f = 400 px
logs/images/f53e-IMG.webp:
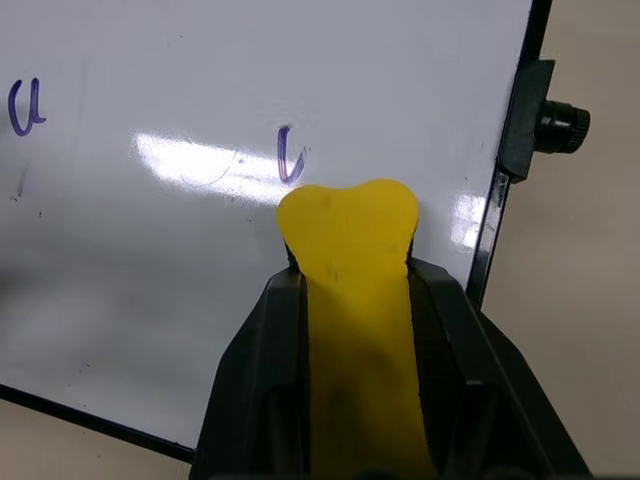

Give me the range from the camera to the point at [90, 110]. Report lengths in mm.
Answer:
130 mm
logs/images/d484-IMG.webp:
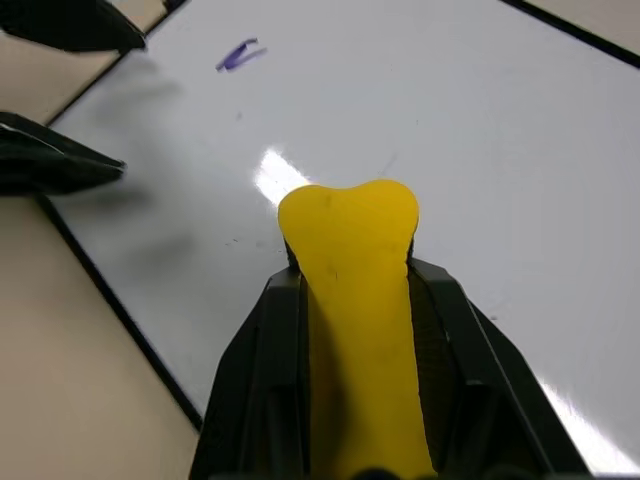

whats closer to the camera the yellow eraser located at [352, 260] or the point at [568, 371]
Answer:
the yellow eraser located at [352, 260]
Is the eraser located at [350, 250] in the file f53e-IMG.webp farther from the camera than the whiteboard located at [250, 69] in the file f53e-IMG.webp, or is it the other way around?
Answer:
the whiteboard
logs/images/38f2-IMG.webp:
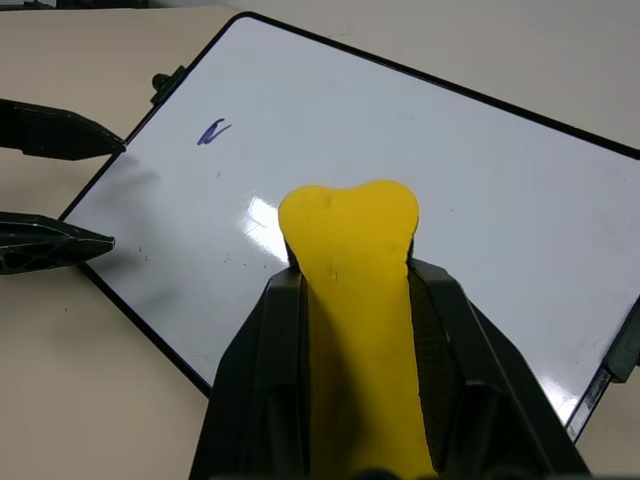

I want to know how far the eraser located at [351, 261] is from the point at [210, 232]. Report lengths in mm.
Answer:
140 mm
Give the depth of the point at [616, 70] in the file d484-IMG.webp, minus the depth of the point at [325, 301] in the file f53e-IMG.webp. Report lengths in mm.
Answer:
59 mm
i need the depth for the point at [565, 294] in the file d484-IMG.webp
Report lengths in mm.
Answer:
133 mm
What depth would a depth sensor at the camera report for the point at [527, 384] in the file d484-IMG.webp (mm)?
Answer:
63 mm
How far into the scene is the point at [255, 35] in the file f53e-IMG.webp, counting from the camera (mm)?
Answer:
123 mm
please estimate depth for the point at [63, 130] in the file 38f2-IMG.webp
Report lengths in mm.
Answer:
213 mm
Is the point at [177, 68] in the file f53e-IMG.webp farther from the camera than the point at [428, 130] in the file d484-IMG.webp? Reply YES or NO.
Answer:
NO
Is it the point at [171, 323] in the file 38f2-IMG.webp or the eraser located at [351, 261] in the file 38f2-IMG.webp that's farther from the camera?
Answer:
the point at [171, 323] in the file 38f2-IMG.webp
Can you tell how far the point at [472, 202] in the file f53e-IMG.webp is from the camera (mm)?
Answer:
112 mm
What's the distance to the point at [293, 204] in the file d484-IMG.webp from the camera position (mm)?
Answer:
101 mm
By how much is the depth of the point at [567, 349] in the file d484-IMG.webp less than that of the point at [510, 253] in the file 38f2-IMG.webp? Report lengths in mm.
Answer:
49 mm
